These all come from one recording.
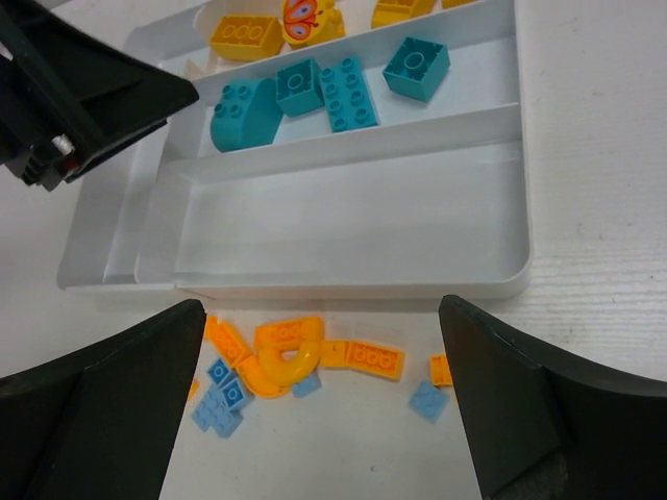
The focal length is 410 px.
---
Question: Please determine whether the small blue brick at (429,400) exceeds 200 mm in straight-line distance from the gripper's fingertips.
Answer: No.

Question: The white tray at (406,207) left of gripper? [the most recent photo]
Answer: No.

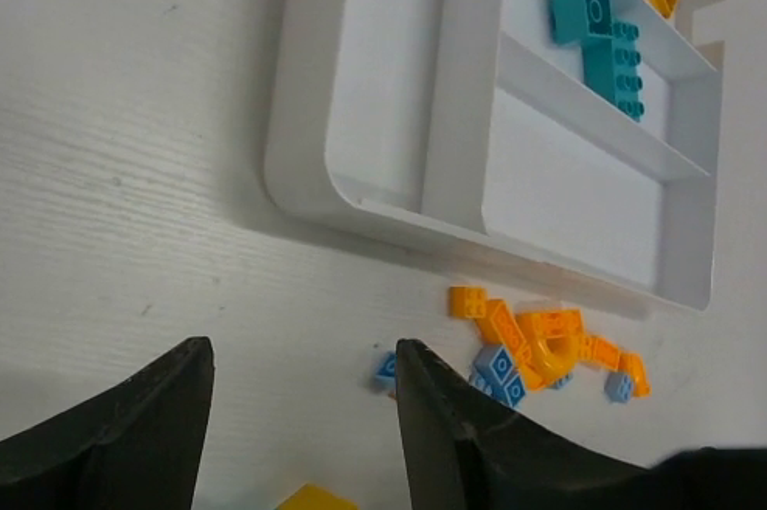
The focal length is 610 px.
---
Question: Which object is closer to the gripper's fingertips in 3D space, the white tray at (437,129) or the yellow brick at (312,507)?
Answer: yellow brick

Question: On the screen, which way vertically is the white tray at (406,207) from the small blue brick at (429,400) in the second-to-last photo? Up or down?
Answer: up

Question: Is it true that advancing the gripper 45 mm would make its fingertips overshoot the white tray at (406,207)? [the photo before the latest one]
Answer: No.

